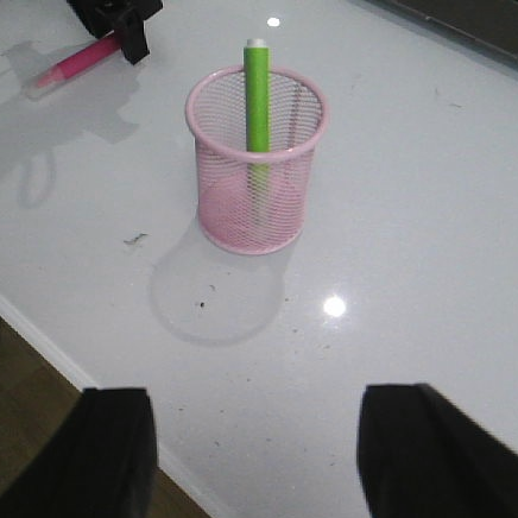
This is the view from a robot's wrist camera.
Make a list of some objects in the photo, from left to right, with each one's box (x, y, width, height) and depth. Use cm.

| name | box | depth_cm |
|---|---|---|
| pink mesh cup | [185, 65, 143, 189] | 37.6 |
| green marker | [244, 39, 27, 186] | 36.5 |

